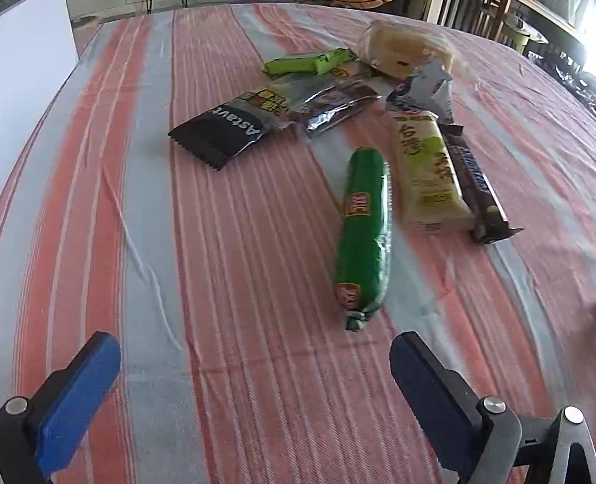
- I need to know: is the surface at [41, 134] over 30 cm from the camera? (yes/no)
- no
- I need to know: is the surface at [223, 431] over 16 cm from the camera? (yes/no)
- no
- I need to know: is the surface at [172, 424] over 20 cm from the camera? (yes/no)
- no
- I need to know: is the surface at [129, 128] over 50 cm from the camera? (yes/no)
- no
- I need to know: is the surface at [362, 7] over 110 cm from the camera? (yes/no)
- yes
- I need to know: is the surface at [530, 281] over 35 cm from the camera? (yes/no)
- no
